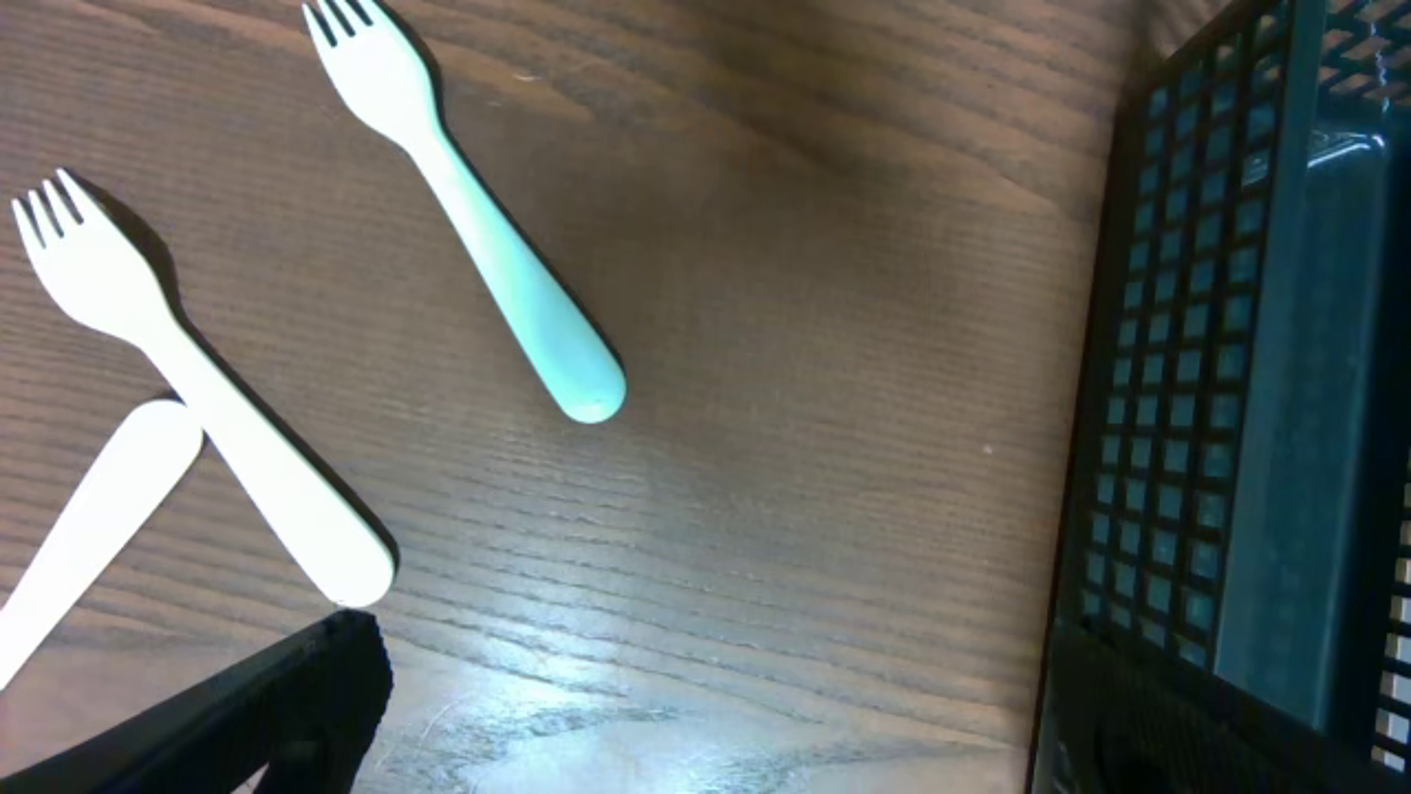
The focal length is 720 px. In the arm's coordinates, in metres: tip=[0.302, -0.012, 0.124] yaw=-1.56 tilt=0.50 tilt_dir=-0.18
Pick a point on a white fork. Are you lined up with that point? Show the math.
White fork: at (95, 274)
Going straight down, the gripper lands at: (663, 517)
Offset right in the picture ≈ -0.168 m
Offset up in the picture ≈ 0.073 m
Picture right, in the arm's axes = (cos(yaw), sin(yaw)) = (cos(-1.56), sin(-1.56)) = (0.011, -1.000)
Picture up, in the arm's axes = (-sin(yaw), cos(yaw)) = (1.000, 0.011)
Move = offset right × picture right + offset up × picture up = -0.168 × (0.011, -1.000) + 0.073 × (1.000, 0.011) = (0.071, 0.169) m
Target = tip + move = (0.302, -0.012) + (0.071, 0.169) = (0.373, 0.157) m
Length of the move = √(0.071² + 0.169²) = 0.183 m
Lined up (within 0.02 m)? 0.183 ≥ 0.02, so no
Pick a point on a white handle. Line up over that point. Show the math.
White handle: at (144, 459)
Going straight down, the gripper lands at: (663, 517)
Offset right in the picture ≈ -0.156 m
Offset up in the picture ≈ 0.019 m
Picture right, in the arm's axes = (cos(yaw), sin(yaw)) = (cos(-1.56), sin(-1.56)) = (0.011, -1.000)
Picture up, in the arm's axes = (-sin(yaw), cos(yaw)) = (1.000, 0.011)
Move = offset right × picture right + offset up × picture up = -0.156 × (0.011, -1.000) + 0.019 × (1.000, 0.011) = (0.017, 0.156) m
Target = tip + move = (0.302, -0.012) + (0.017, 0.156) = (0.319, 0.144) m
Length of the move = √(0.017² + 0.156²) = 0.157 m
Lined up before the move (within 0.02 m)? 0.157 ≥ 0.02, so no
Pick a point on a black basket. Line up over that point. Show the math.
Black basket: at (1237, 537)
Going straight down, the gripper lands at: (663, 517)
Offset right in the picture ≈ 0.127 m
Offset up in the picture ≈ 0.006 m, after correcting for the viewing angle (in raw pixels, the point is below the landing spot)
Picture right, in the arm's axes = (cos(yaw), sin(yaw)) = (cos(-1.56), sin(-1.56)) = (0.011, -1.000)
Picture up, in the arm's axes = (-sin(yaw), cos(yaw)) = (1.000, 0.011)
Move = offset right × picture right + offset up × picture up = 0.127 × (0.011, -1.000) + 0.006 × (1.000, 0.011) = (0.007, -0.127) m
Target = tip + move = (0.302, -0.012) + (0.007, -0.127) = (0.309, -0.139) m
Length of the move = √(0.007² + (-0.127)²) = 0.127 m
Lined up before the move (within 0.02 m)? 0.127 ≥ 0.02, so no
